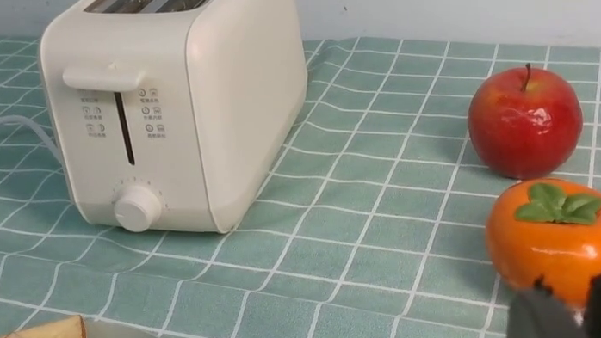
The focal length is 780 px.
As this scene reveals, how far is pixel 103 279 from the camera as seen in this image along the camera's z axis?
547 millimetres

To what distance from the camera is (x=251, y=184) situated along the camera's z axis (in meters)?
0.576

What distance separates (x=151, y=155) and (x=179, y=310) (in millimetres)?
105

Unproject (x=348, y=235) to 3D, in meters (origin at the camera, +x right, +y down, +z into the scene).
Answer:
(0.034, 0.048, 0.565)

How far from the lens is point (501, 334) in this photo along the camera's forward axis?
0.452 meters

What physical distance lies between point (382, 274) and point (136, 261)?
0.178 metres

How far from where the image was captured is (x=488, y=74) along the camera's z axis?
0.762 m

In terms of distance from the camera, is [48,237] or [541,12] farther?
[541,12]

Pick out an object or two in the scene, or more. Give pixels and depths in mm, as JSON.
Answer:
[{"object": "persimmon", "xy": [562, 238], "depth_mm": 445}]

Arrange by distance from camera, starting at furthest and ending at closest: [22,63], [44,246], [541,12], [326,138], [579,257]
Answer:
[22,63] > [541,12] > [326,138] > [44,246] > [579,257]

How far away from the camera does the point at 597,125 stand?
65.8cm

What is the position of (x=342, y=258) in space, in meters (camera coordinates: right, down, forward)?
(0.029, 0.062, 0.542)

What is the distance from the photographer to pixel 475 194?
0.591m

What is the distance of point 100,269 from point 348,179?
0.675 feet

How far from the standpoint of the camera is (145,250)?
573 mm

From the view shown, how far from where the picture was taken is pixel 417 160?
0.643m

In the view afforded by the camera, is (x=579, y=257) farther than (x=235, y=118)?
No

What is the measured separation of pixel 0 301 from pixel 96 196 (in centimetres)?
9.8
